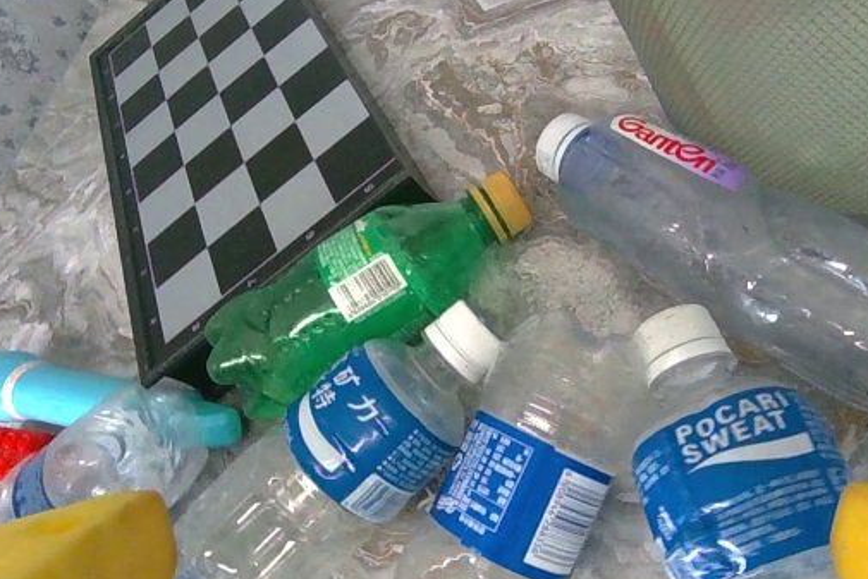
Query: Which way is the white cap at 679,334 from the fingertips, left or right, and how far? Answer in centimeters.
Result: Right by 6.3 centimeters.
Query: Project the fingertip-to-white cap at 679,334 vector onto the approach axis: how long is it? Answer in centimeters.
Result: 13.3 centimeters.
Query: Could you work out how far sideways the hand needs to shift to line up with the green-labelled bottle at 401,265? Answer in centimeters.
Result: Left by 4.2 centimeters.
Query: How far ahead of the fingertips is the green-labelled bottle at 401,265, measured along the gripper's pointing direction? Answer in centimeters.
Result: 19.5 centimeters.
